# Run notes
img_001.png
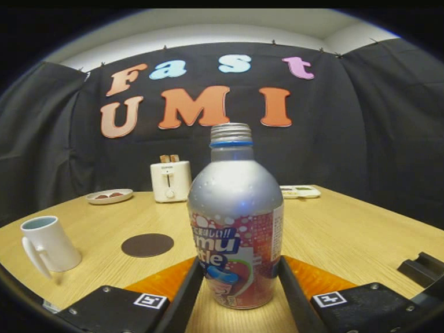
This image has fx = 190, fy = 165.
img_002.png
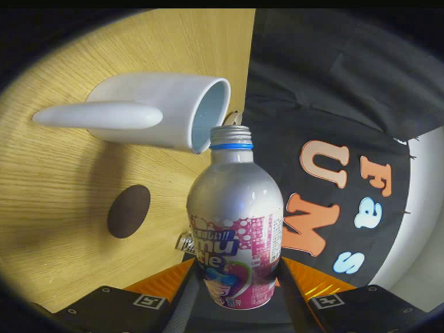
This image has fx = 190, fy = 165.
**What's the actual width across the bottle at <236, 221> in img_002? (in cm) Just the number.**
5.9

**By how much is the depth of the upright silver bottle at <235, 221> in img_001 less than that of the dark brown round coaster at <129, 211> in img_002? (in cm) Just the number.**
16.6

